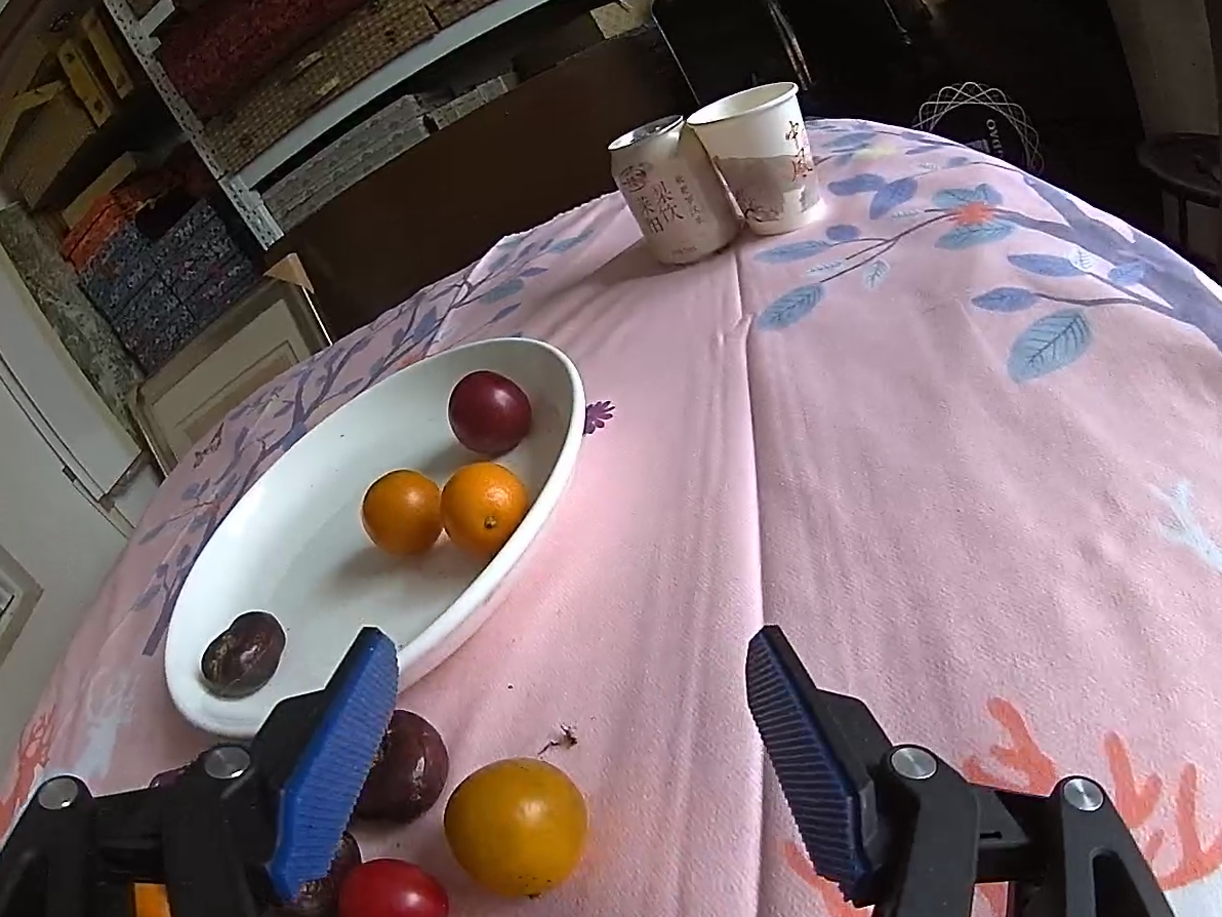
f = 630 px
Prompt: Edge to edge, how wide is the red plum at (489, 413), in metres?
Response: 0.042m

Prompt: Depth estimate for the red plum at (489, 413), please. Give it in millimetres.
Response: 295mm

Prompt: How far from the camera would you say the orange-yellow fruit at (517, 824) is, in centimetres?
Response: 13.4cm

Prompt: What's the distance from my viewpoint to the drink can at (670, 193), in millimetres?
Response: 364mm

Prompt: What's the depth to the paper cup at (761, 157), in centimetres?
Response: 32.5cm

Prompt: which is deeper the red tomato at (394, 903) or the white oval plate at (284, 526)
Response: the white oval plate

